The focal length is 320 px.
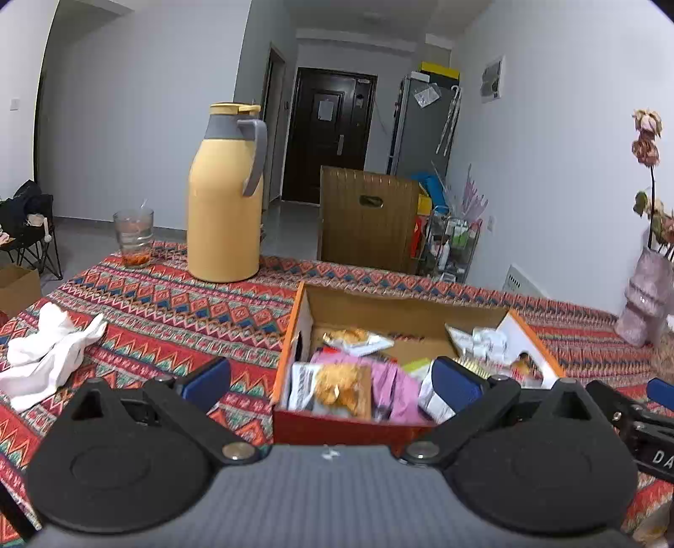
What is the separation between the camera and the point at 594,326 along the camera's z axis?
585mm

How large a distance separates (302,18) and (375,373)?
14.700 ft

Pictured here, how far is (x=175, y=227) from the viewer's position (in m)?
2.74

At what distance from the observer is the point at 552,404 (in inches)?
2.75

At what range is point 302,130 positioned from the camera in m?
4.37

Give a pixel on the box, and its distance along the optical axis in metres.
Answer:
(404,312), 0.447 metres

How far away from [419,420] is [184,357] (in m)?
0.28

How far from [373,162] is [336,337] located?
4.54m

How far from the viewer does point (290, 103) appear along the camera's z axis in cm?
410.7

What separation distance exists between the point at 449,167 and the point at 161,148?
271.8cm

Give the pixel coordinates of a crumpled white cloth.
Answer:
(46,350)

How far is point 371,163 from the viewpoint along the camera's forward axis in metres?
4.52

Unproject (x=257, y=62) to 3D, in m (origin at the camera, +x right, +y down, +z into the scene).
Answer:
(-0.739, -2.160, 2.490)

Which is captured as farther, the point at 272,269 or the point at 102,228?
the point at 102,228

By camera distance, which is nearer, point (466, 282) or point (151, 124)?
point (466, 282)

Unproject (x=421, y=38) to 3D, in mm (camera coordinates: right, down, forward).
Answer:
(1107, -3037, 2946)

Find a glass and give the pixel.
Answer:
(134, 237)

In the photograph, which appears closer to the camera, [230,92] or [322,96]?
[230,92]

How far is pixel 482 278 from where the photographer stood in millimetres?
1828

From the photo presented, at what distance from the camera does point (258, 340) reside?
1.348ft

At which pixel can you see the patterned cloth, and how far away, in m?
[168,303], 0.449 m
